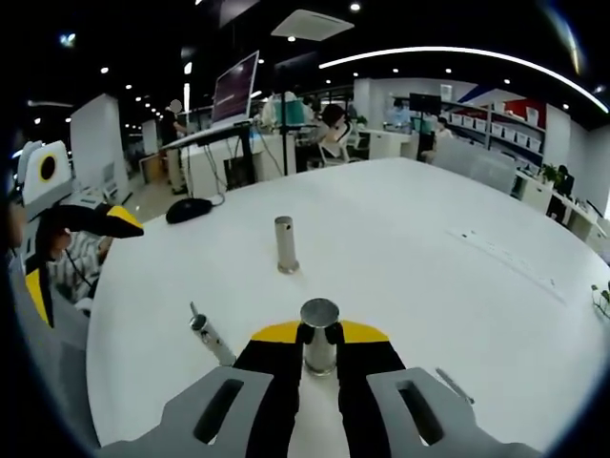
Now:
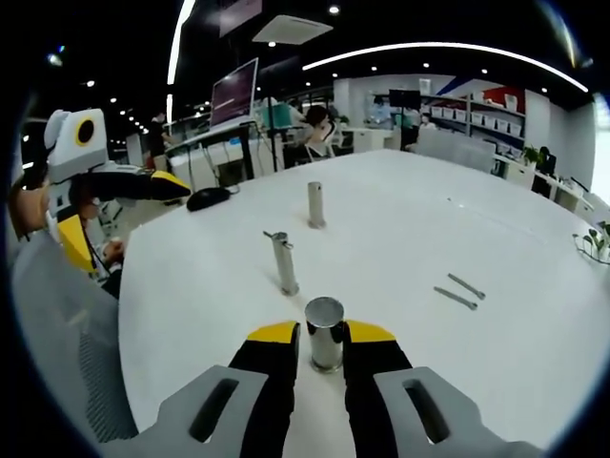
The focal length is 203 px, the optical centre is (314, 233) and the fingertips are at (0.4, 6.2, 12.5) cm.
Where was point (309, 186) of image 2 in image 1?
[277, 224]
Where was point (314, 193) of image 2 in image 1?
[282, 233]
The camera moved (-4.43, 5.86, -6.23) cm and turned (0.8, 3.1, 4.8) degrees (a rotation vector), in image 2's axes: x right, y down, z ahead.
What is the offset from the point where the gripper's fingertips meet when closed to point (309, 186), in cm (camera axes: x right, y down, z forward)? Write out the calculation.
Same point in image 1: (277, 224)
Lens distortion: small
Without the rotation = (277, 224) rotated by (-0.8, -3.1, -4.8) degrees = (265, 230)
Disparity in x = 265 - 309 = -44 px
Pixels from centre = 265 - 314 = -49 px
Depth = (focal length * move right - pixels from centre * move ahead) / disparity = (203 * (-4.43) - (-49) * (-6.23)) / (-44) = (-899.29 - 305.27) / (-44) = -1204.56 / (-44) = 27.4 cm
Right of the camera: about -0.8 cm
Down from the camera: about -6.4 cm
From the fingertips = (right, down, depth) - fingertips = (-0.8, -6.4, 27.4) - (0.4, 6.2, 12.5) = (-1.2, -12.6, 14.9) cm
Between the fingers? no
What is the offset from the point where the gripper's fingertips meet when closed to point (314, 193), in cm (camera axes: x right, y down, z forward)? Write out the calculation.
Same point in image 1: (282, 233)
Lens distortion: small
Without the rotation = (282, 233) rotated by (-0.8, -3.1, -4.8) degrees = (271, 239)
Disparity in y = 239 - 193 = 46 px
Pixels from centre = 239 - 233 = 6 px
Depth = (focal length * move down - pixels from centre * move ahead) / disparity = (203 * 5.86 - 6 * (-6.23)) / 46 = (1189.58 - (-37.38)) / 46 = 1226.96 / 46 = 26.7 cm
Right of the camera: about -0.1 cm
Down from the camera: about -5.4 cm
From the fingertips = (right, down, depth) - fingertips = (-0.1, -5.4, 26.7) - (0.4, 6.2, 12.5) = (-0.5, -11.6, 14.2) cm
Between the fingers? no
